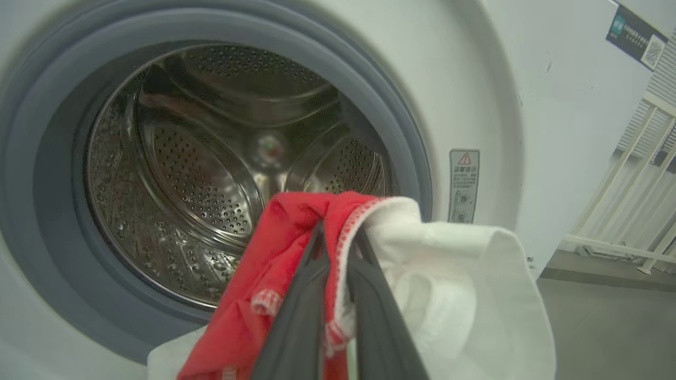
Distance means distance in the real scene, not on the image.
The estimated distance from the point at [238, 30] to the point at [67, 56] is 10.0 centimeters.
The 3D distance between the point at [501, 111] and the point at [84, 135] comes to 31.2 centimeters.
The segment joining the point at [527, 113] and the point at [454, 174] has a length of 6.9 centimeters.
